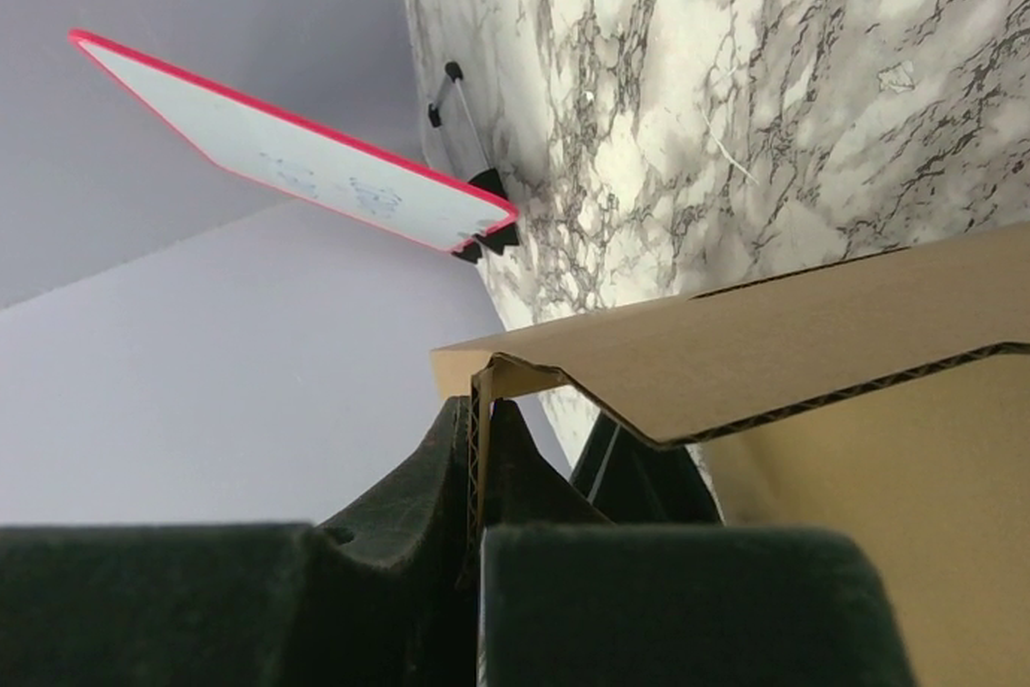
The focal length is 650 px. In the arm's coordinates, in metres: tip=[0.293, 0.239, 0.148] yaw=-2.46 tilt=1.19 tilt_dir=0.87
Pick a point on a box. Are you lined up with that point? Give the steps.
Box: at (848, 330)
Spot straight below the gripper: (952, 234)
Offset right in the image: about 0.029 m (measured in the arm's xy plane; from this camera angle, the point appears left of the landing spot)
Offset up in the image: about 0.052 m (measured in the arm's xy plane; from this camera angle, the point appears below the landing spot)
Image right, in the arm's axes = (cos(yaw), sin(yaw)) = (cos(-2.46), sin(-2.46)) = (-0.777, -0.630)
Image up, in the arm's axes = (-sin(yaw), cos(yaw)) = (0.630, -0.777)
Move = offset right * image right + offset up * image up = 0.029 * (-0.777, -0.630) + 0.052 * (0.630, -0.777) = (0.010, -0.059) m
Target = tip + move = (0.293, 0.239) + (0.010, -0.059) = (0.303, 0.180) m
Distance to move = sqrt(0.010^2 + (-0.059)^2) = 0.060 m
Lined up (within 0.02 m)? 0.060 >= 0.02, so no
